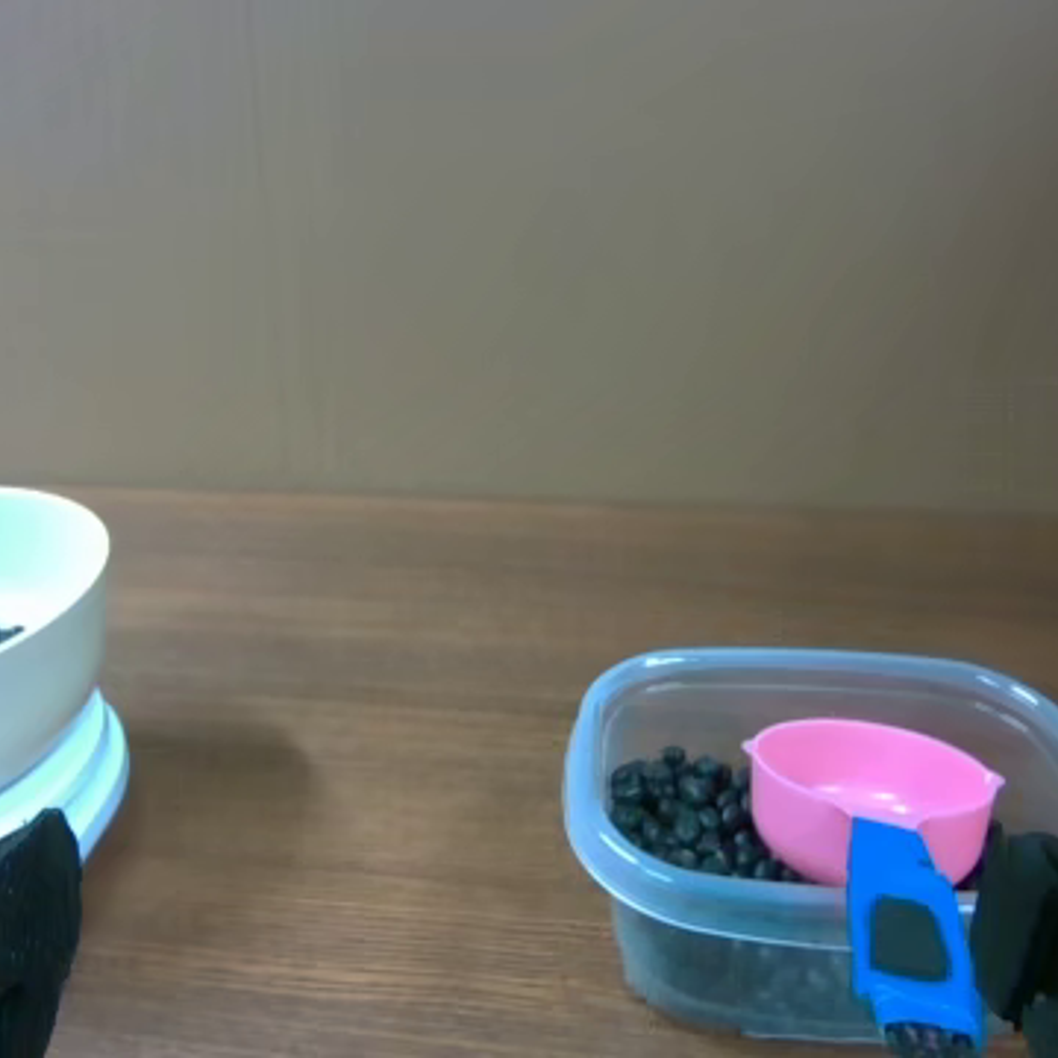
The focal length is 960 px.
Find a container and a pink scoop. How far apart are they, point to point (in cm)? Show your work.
Container: at (733, 941), depth ≈ 25.2 cm
Pink scoop: at (841, 768), depth ≈ 31.9 cm
Difference across the image ≈ 5.8 cm
Depth difference = 31.9 - 25.2 = 6.7 cm
Total distance = √(difference across the image² + depth difference²) = √(5.8² + 6.7²) = 8.9 cm
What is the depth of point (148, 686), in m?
0.44
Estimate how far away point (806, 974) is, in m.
0.26
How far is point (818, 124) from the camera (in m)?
0.53
